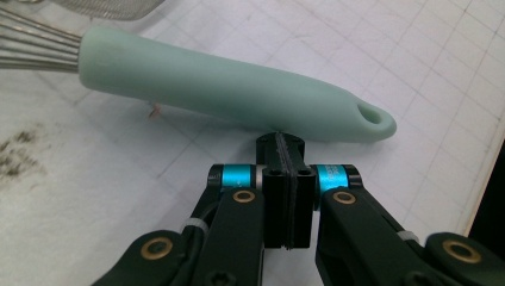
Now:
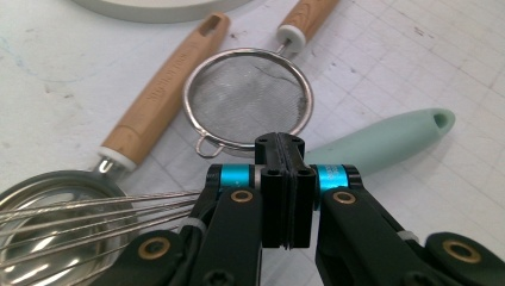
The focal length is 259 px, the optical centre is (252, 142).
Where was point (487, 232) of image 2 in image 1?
[385, 105]
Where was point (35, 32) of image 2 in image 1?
out of view
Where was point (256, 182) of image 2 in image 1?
on the gripper
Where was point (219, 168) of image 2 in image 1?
on the gripper
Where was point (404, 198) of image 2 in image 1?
[300, 72]
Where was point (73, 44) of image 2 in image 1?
out of view
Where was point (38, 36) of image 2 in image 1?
out of view
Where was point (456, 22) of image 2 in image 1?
out of view
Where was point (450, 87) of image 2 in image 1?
out of view
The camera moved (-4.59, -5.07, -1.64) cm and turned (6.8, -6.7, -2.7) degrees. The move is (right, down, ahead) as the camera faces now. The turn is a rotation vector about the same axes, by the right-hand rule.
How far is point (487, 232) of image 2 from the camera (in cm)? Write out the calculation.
In image 1: (385, 105)
Lens distortion: small
Without the rotation = (385, 105) rotated by (-6.8, 6.7, 2.7) degrees = (426, 142)
Disparity in y = 142 - 232 = -90 px
Pixels from centre = 142 - 142 = 0 px
Depth = (focal length × move down - pixels from centre × move ahead) / disparity = (259 × (-5.07) - 0 × (-1.64)) / (-90) = (-1313.13 - 0) / (-90) = -1313.13 / (-90) = 14.6 cm
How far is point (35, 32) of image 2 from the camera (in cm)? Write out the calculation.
In image 1: out of view, so can't triangulate
Estimated depth ≈ 17.9 cm
